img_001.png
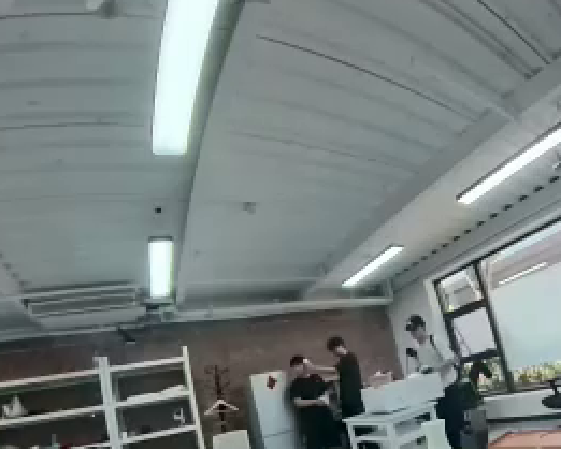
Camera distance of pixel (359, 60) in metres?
1.97 m
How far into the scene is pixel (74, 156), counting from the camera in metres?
2.19 m
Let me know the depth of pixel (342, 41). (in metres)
1.85 m
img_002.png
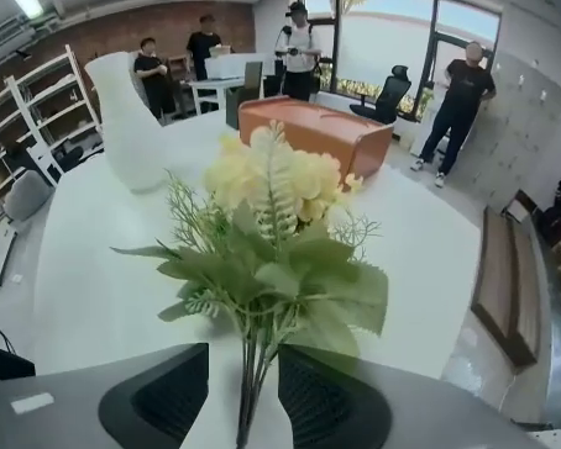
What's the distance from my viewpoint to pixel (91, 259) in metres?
0.15 m
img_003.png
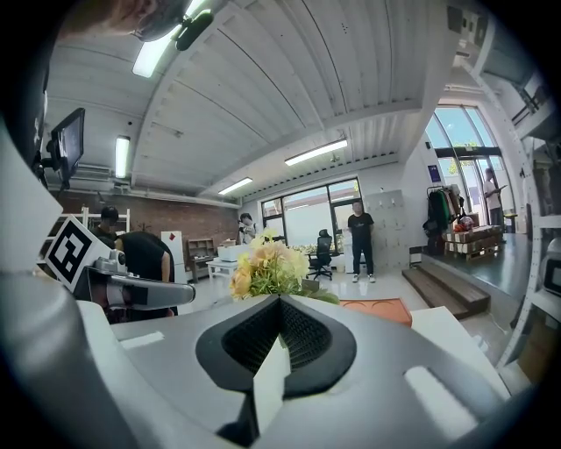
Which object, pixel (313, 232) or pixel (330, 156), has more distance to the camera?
pixel (313, 232)
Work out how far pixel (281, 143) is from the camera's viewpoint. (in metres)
2.11 m
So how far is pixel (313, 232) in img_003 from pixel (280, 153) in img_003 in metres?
2.48 m
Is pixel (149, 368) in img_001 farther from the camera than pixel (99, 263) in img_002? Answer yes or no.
yes
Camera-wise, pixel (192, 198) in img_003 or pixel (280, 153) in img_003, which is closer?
pixel (280, 153) in img_003
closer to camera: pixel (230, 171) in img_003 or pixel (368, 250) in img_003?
pixel (368, 250) in img_003
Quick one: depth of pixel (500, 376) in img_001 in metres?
3.65 m
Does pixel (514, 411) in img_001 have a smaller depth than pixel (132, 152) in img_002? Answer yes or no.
no
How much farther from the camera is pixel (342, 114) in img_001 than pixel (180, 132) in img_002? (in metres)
1.89 m
